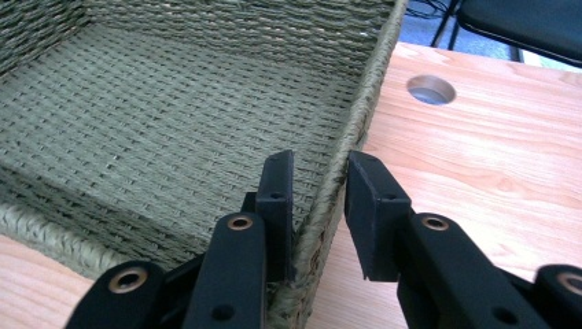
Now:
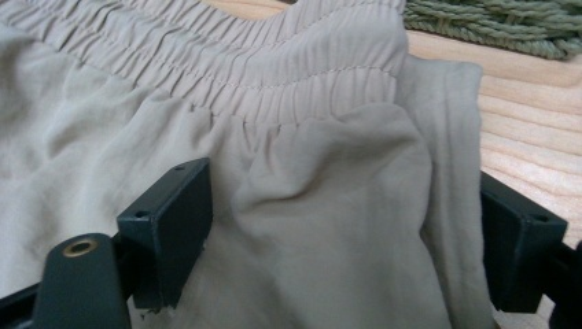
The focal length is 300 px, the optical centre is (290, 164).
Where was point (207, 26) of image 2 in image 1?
out of view
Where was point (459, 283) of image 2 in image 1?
out of view
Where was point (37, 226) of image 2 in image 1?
out of view
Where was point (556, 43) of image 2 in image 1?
out of view
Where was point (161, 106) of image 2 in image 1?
out of view
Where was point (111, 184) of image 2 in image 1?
out of view
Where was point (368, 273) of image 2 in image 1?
out of view
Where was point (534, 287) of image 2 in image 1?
on the gripper
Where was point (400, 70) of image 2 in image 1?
out of view
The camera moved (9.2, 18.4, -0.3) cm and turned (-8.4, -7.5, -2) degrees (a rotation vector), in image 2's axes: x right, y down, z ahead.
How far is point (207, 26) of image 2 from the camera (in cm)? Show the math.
In image 1: out of view, so can't triangulate
Estimated depth ≈ 14.1 cm
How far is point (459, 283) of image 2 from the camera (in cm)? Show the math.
In image 1: out of view, so can't triangulate
Estimated depth ≈ 6.9 cm
